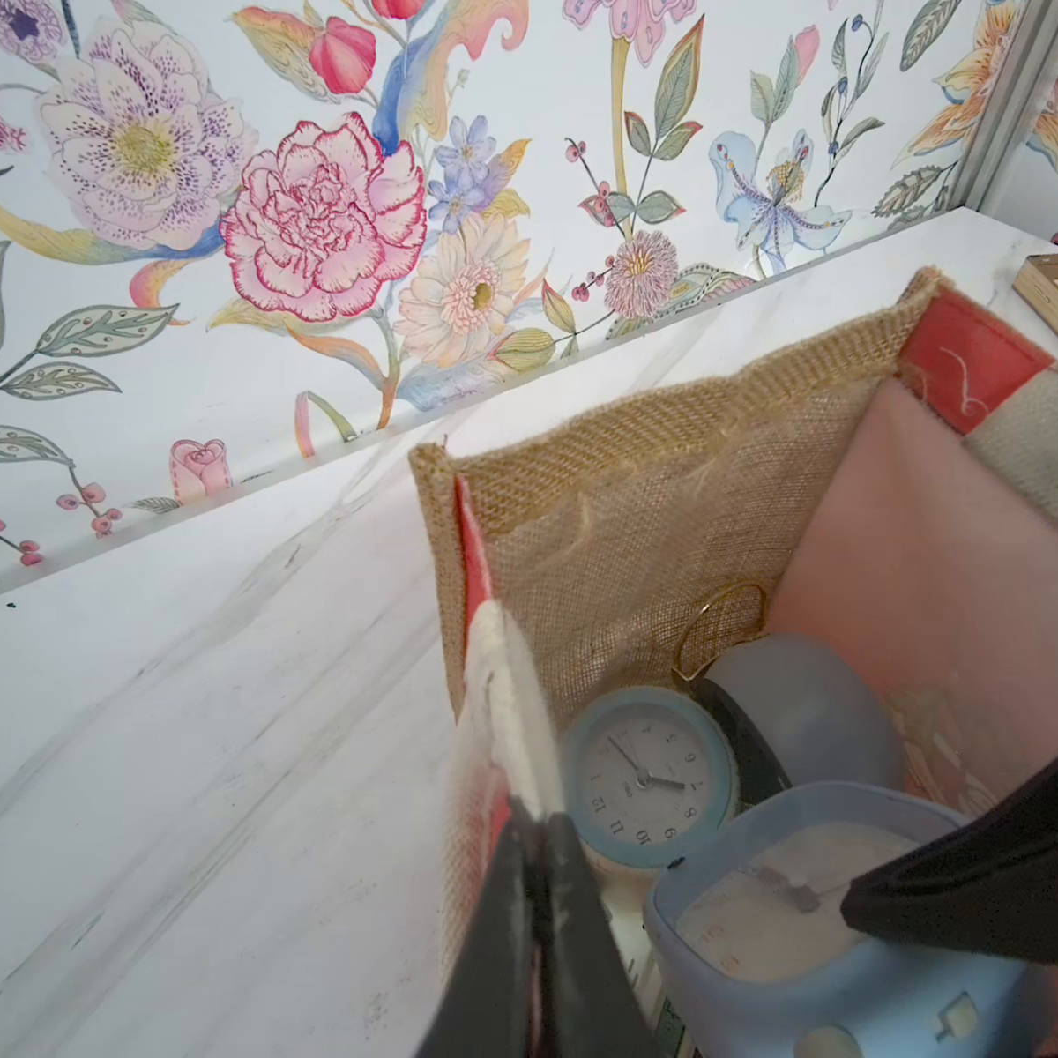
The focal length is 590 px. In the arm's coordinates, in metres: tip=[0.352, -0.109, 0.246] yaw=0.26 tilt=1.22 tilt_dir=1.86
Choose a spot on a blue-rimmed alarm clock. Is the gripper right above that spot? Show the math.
Blue-rimmed alarm clock: pixel (644, 751)
Going straight down, the gripper lands at: (578, 1013)
Error right in the picture ≈ 0.034 m
Error up in the picture ≈ 0.078 m
Picture right, in the arm's axes = (cos(yaw), sin(yaw)) = (cos(0.26), sin(0.26)) = (0.966, 0.257)
Picture up, in the arm's axes = (-sin(yaw), cos(yaw)) = (-0.257, 0.966)
Move = error right · picture right + error up · picture up = 0.034 · (0.966, 0.257) + 0.078 · (-0.257, 0.966) = (0.013, 0.084) m
Goal = tip + move = (0.352, -0.109) + (0.013, 0.084) = (0.365, -0.025) m
Distance to move = √(0.013² + 0.084²) = 0.085 m
Lined up (within 0.02 m)? 0.085 ≥ 0.02, so no
